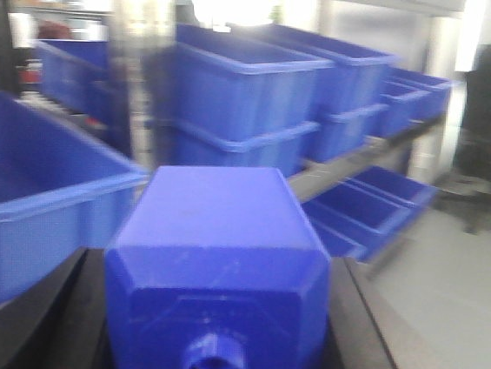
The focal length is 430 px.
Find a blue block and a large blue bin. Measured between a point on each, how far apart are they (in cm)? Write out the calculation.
Blue block: at (217, 260), depth ≈ 8.2 cm
Large blue bin: at (23, 184), depth ≈ 91.1 cm
Offset across the image ≈ 38.3 cm
Depth offset = 91.1 − 8.2 = 82.9 cm
Distance = √(offset across the image² + depth offset²) = √(38.3² + 82.9²) = 91.3 cm
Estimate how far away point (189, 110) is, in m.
0.905
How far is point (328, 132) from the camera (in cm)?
112.7
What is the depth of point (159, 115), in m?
0.853
